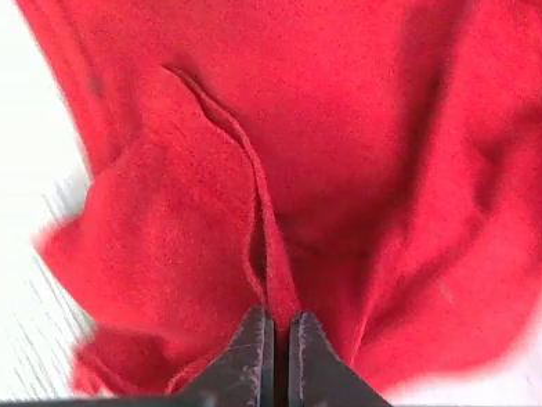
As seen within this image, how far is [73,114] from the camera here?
0.679ft

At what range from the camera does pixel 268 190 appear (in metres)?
0.225

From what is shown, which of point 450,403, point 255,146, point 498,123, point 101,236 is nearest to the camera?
point 101,236

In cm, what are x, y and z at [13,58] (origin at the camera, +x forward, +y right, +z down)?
(20.5, -9.3, -5.2)

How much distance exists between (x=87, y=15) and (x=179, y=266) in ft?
0.313

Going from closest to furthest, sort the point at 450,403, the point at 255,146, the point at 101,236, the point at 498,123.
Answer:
the point at 101,236 < the point at 255,146 < the point at 498,123 < the point at 450,403

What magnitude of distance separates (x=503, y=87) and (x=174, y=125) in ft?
0.481

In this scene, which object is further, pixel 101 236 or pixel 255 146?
pixel 255 146

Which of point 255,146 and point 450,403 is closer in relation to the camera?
point 255,146

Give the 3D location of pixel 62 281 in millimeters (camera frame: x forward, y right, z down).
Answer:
(203, -77, 29)

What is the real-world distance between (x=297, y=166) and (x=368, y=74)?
1.97 inches

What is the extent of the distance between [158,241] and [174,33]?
79mm

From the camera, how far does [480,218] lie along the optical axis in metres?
0.233

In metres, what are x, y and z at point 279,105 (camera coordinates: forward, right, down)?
(0.224, 0.004, -0.039)

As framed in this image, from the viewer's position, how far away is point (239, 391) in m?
0.083

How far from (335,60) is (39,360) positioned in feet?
0.583

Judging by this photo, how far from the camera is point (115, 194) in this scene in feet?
0.656

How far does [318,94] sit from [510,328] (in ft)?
0.466

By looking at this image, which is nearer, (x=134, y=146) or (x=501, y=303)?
(x=134, y=146)

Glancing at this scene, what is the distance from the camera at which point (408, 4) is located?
23.7 cm

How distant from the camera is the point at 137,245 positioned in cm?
19.9

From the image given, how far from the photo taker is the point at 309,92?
227 millimetres

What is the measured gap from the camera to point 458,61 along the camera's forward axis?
0.236 meters
